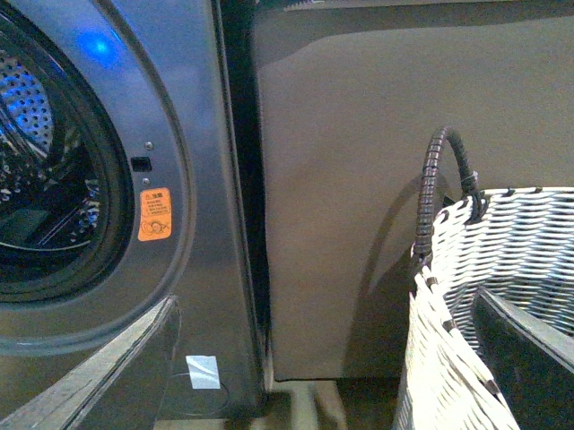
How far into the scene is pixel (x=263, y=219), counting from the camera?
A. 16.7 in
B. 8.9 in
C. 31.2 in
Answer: A
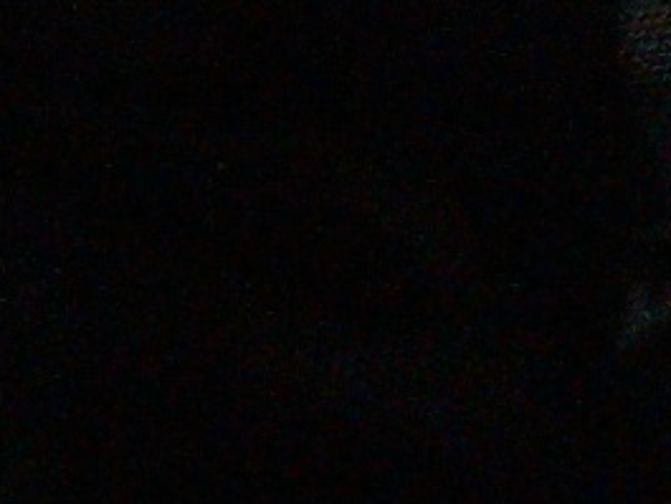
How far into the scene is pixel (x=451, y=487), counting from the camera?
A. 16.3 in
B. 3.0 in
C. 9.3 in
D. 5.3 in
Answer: B
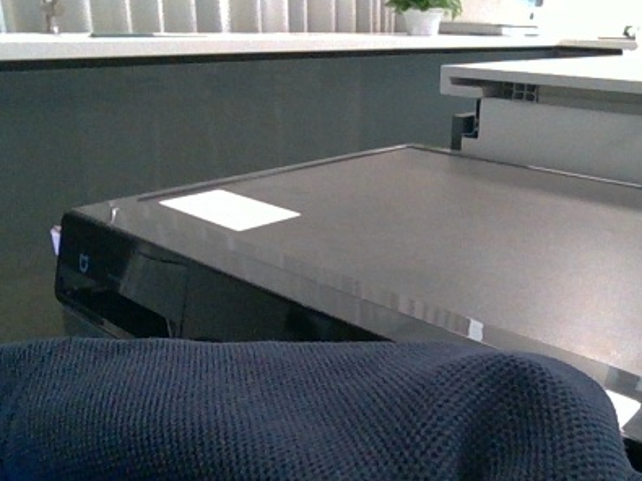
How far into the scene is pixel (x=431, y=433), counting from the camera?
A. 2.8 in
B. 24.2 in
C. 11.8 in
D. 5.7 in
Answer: A
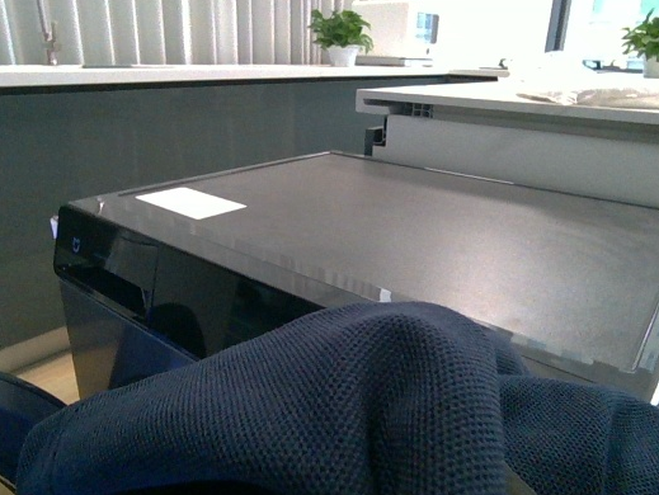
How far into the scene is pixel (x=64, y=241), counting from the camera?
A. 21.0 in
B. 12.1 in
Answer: A
